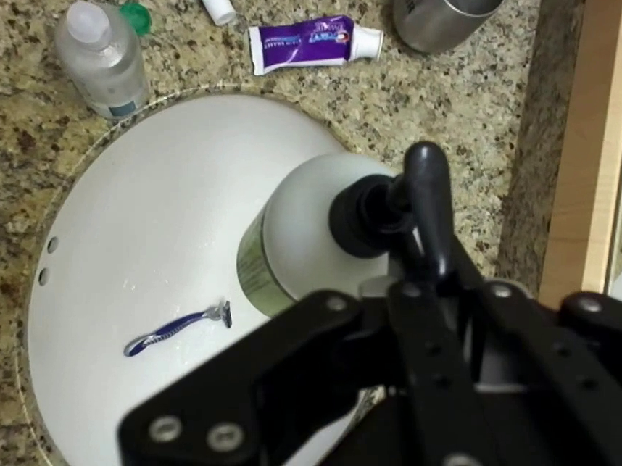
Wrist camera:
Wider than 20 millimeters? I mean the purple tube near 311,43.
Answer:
yes
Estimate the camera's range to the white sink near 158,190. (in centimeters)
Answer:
That's 52.0 centimeters.
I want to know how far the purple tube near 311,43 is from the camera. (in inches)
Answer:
The purple tube near 311,43 sits about 20.8 inches away.
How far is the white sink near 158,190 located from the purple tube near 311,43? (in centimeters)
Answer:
About 20.9 centimeters, straight-line.
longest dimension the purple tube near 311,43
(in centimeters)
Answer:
13.4 centimeters end to end.
